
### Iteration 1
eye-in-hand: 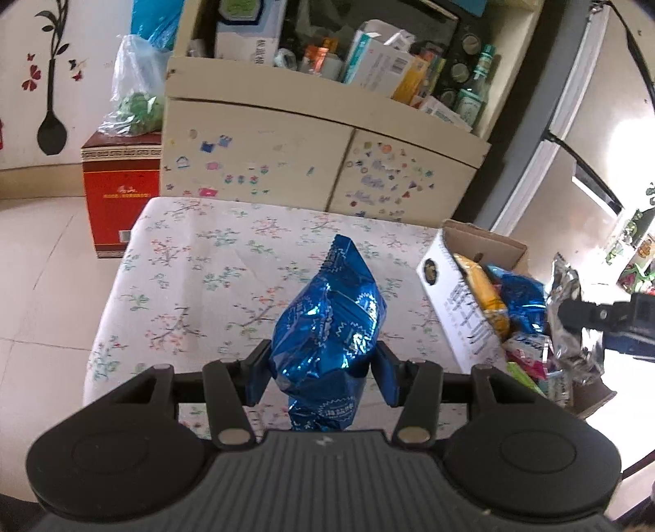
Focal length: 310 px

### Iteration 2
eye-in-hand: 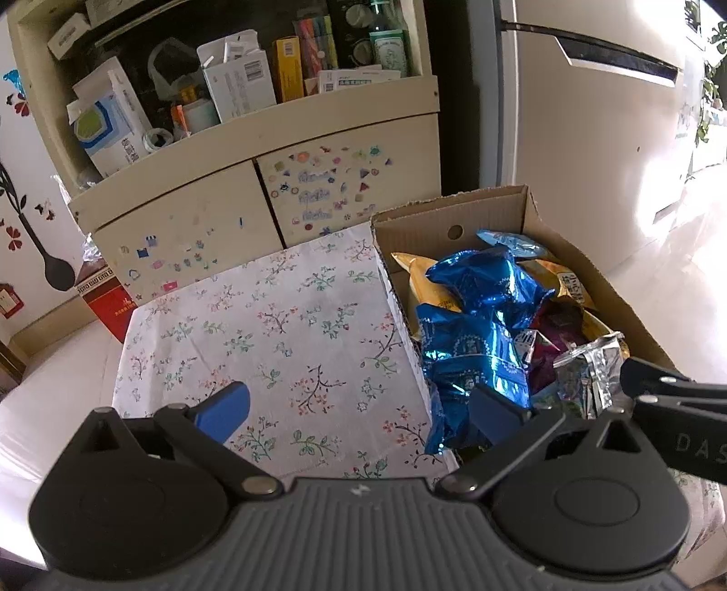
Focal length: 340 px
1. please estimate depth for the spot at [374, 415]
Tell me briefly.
Depth: 28 cm.
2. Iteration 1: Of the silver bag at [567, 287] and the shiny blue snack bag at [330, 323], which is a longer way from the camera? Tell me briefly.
The silver bag is further.
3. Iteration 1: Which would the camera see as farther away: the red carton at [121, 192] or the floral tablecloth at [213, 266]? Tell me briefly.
The red carton, by depth.
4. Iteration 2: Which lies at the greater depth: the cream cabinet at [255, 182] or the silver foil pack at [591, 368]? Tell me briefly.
the cream cabinet
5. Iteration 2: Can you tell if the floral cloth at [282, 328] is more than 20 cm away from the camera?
Yes
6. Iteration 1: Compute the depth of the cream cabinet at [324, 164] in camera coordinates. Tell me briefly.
Approximately 44 cm.
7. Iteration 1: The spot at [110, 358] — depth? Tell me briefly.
20 cm.
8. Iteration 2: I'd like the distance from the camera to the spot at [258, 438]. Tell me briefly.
28 cm or so.
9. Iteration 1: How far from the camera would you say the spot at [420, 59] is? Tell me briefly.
It's about 37 cm away.
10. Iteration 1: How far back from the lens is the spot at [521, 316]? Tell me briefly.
It's roughly 28 cm from the lens.
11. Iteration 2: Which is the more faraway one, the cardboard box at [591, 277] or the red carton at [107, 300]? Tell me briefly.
The red carton is the more distant one.
